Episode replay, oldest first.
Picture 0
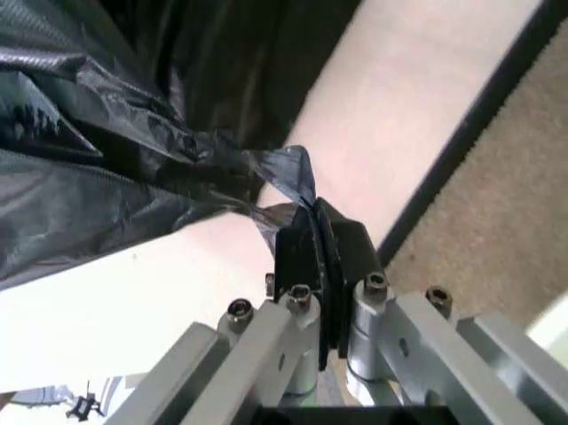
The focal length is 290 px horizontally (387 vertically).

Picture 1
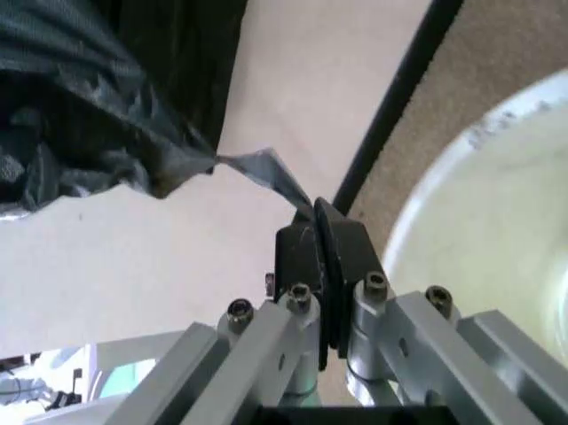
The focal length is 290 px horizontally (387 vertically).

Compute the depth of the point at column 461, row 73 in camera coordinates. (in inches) Close to 17.3 in.
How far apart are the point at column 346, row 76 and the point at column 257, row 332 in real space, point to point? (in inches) Around 15.9 in, point to point.
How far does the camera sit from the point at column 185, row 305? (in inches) It's about 24.1 in away.
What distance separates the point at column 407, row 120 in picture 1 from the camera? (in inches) 20.4 in, roughly.
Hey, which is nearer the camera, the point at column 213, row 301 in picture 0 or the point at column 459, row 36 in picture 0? The point at column 459, row 36 in picture 0, by the look of it.
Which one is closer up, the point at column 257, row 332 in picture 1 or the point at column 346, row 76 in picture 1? Should be the point at column 257, row 332 in picture 1.
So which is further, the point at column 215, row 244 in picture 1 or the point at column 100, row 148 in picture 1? The point at column 215, row 244 in picture 1 is more distant.
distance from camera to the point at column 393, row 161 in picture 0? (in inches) 16.9 in or so.
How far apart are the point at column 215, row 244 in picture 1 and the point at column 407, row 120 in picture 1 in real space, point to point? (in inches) Roughly 15.3 in.
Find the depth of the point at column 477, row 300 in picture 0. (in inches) I'd estimate 18.2 in.
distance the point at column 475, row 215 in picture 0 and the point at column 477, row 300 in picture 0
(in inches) About 4.1 in apart.
